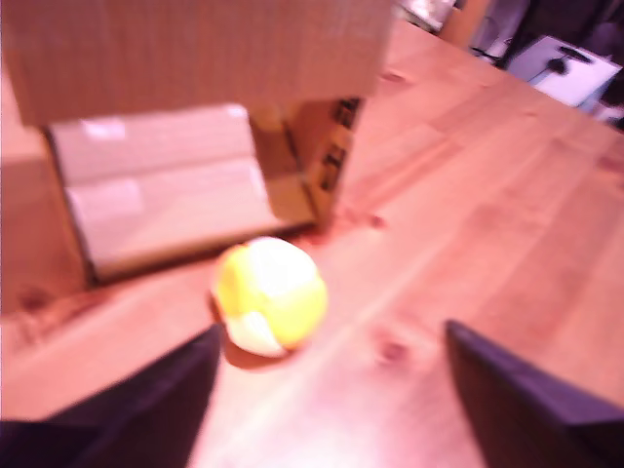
Q: distance from camera to the point at (102,119)?
[A] 0.171 m
[B] 0.102 m
A: A
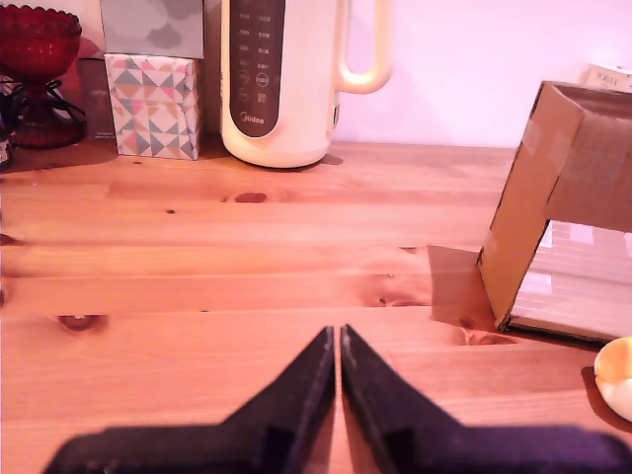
Q: distance from camera to the point at (427,31)?
[A] 0.657 m
[B] 1.373 m
A: A
